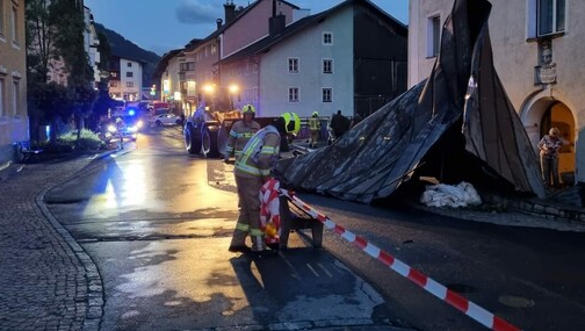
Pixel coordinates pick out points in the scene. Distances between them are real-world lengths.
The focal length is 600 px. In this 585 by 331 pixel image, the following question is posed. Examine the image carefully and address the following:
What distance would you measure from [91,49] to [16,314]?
160 feet

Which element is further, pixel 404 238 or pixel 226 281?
pixel 404 238

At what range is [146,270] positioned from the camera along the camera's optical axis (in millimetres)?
6982

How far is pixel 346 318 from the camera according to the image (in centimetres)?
531

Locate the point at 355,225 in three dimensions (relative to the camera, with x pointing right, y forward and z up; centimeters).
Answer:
(106, 1003, -101)

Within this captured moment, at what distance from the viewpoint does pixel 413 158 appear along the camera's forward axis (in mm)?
11935

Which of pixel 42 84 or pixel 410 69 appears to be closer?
pixel 410 69

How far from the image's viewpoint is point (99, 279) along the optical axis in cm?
652

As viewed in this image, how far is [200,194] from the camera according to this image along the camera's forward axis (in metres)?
13.5

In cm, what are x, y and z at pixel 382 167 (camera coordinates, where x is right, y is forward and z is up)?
(193, 1284, -5)

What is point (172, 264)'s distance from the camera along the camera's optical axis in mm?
7241

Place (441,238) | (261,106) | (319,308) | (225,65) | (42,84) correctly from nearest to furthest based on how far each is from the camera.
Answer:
1. (319,308)
2. (441,238)
3. (42,84)
4. (261,106)
5. (225,65)

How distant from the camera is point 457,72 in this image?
12469 mm

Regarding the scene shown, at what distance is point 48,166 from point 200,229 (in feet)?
39.6

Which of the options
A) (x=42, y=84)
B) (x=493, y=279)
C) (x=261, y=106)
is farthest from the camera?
(x=261, y=106)

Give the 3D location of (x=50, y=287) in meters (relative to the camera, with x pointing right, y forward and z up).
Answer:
(-2.46, 6.16, -1.24)

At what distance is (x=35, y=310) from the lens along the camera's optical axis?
17.8 feet

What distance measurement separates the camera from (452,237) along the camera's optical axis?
905 cm

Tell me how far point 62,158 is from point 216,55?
3660 cm

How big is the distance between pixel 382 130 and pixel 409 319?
8901 millimetres

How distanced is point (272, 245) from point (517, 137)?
6382mm

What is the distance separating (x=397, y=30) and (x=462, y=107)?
104 ft

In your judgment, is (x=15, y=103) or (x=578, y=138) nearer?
(x=578, y=138)
